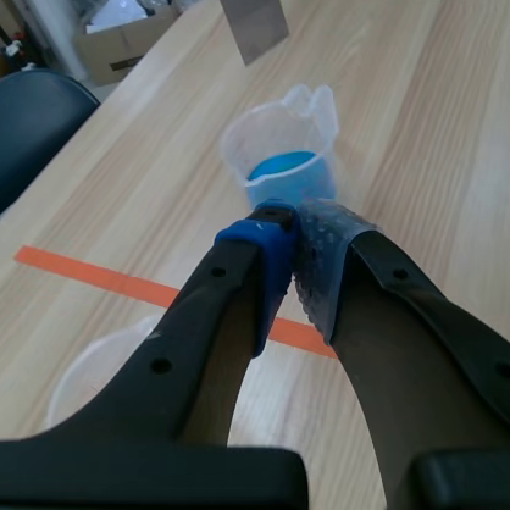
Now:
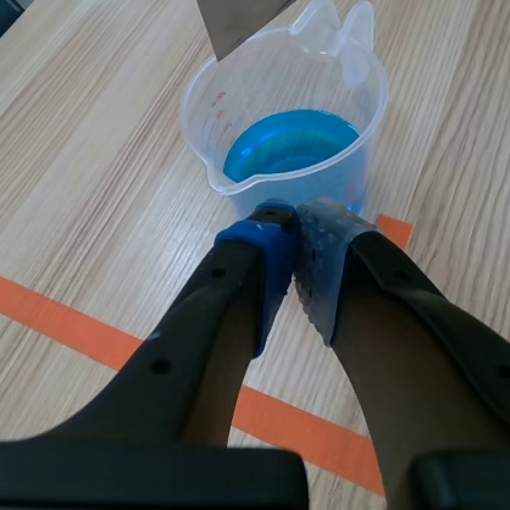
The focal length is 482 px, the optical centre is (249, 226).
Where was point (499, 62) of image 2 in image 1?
[421, 120]
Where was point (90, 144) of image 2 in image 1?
[155, 184]
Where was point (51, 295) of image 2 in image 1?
[135, 274]
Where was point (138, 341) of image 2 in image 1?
hidden
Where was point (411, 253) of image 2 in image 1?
hidden
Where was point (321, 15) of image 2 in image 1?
[300, 94]
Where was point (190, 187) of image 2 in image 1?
[224, 205]
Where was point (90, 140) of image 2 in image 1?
[155, 182]
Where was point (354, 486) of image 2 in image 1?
[329, 358]
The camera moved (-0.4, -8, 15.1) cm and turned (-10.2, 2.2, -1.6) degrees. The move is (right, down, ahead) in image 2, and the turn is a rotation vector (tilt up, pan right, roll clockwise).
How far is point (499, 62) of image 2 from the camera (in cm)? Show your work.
In image 1: (421, 120)
Lens distortion: small
With the camera's turn undone = (421, 120) rotated by (10.2, -2.2, 1.6) degrees = (414, 32)
Parallax in x = 414 - 499 = -85 px
Pixels from centre = 414 - 249 = 165 px
Depth = (focal length * move right - pixels from centre * move ahead) / parallax = (482 * (-0.4) - 165 * 15.1) / (-85) = (-192.8 - 2491.5) / (-85) = -2684.3 / (-85) = 31.6 cm
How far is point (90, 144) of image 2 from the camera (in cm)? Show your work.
In image 1: (155, 184)
Lens distortion: small
With the camera's turn undone = (155, 184) rotated by (10.2, -2.2, 1.6) degrees = (135, 91)
Parallax in y = 91 - 144 = -53 px
Pixels from centre = 91 - 226 = -135 px
Depth = (focal length * move down - pixels from centre * move ahead) / parallax = (482 * (-8) - (-135) * 15.1) / (-53) = (-3856 - (-2038.5)) / (-53) = -1817.5 / (-53) = 34.3 cm
